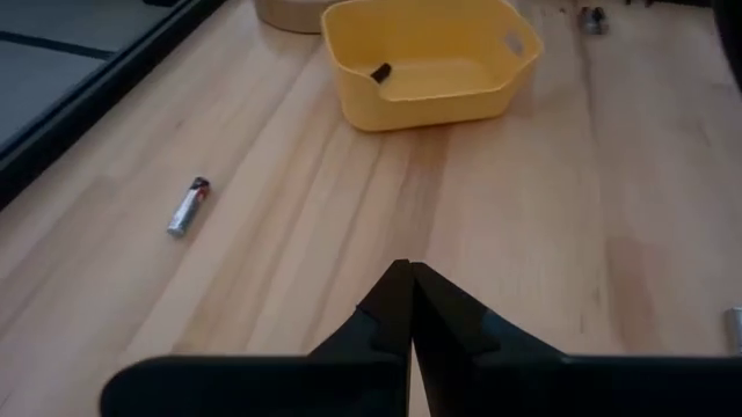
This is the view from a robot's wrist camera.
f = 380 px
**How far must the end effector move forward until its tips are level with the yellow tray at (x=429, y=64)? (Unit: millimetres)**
275mm

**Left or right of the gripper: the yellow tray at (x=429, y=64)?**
right

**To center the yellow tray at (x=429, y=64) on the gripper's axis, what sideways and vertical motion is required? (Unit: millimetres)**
right: 40mm / up: 66mm

